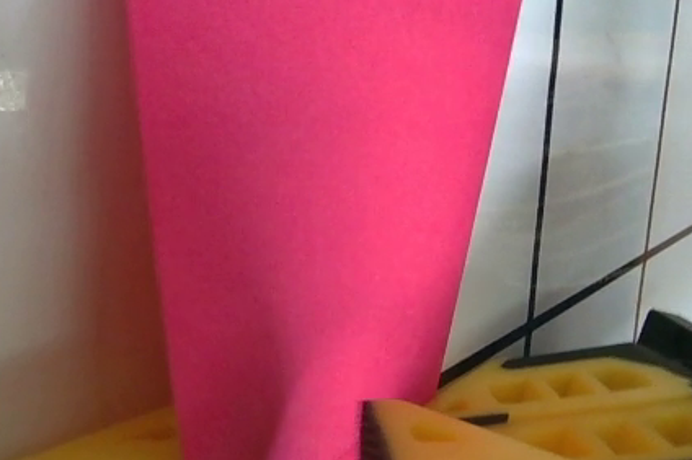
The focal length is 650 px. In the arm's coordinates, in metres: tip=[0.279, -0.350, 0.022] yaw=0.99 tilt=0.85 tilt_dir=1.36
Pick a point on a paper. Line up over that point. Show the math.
Paper: pixel (306, 206)
Spot straight below the gripper: (284, 422)
Gap right in the picture ≈ 0.009 m
Gap up in the picture ≈ 0.031 m
Picture right, in the arm's axes = (cos(yaw), sin(yaw)) = (cos(0.99), sin(0.99)) = (0.549, 0.836)
Picture up, in the arm's axes = (-sin(yaw), cos(yaw)) = (-0.836, 0.549)
Move = gap right × picture right + gap up × picture up = 0.009 × (0.549, 0.836) + 0.031 × (-0.836, 0.549) = (-0.021, 0.025) m
Target = tip + move = (0.279, -0.350) + (-0.021, 0.025) = (0.258, -0.325) m
Distance to move = √((-0.021)² + 0.025²) = 0.033 m
Lined up already (within 0.02 m)? 0.033 ≥ 0.02, so no
